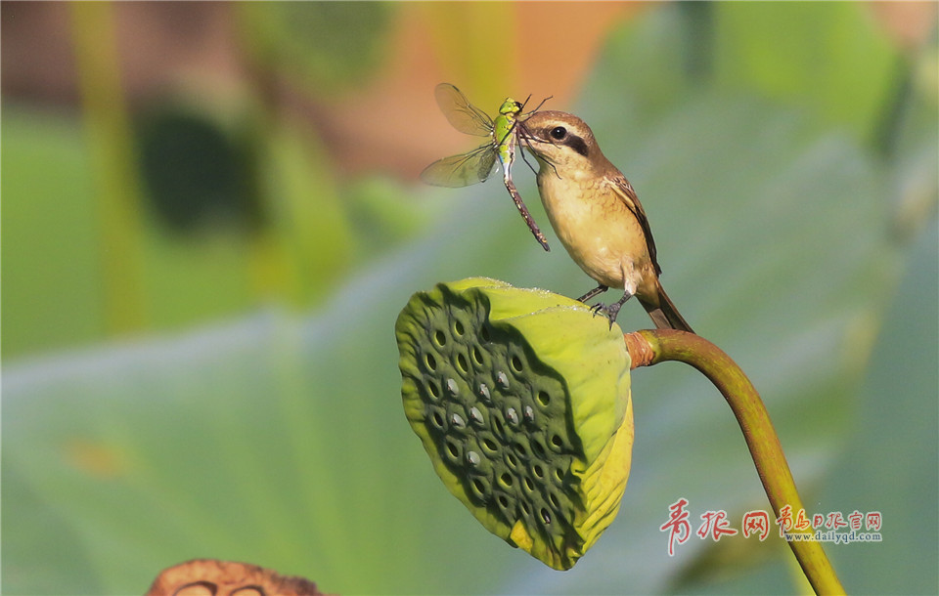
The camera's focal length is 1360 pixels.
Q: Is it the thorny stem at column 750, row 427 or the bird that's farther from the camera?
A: the bird
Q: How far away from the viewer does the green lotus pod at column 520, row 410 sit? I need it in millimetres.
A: approx. 562 millimetres
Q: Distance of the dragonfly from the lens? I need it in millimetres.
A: approx. 693 millimetres
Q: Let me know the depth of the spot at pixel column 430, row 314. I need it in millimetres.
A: approx. 584 millimetres
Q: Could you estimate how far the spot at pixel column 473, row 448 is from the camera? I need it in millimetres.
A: approx. 590 millimetres
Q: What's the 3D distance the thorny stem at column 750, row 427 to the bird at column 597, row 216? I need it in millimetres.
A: approx. 162 millimetres
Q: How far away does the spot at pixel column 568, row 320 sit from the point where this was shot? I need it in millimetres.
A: approx. 564 millimetres
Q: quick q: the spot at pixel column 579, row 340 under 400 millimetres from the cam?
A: nope
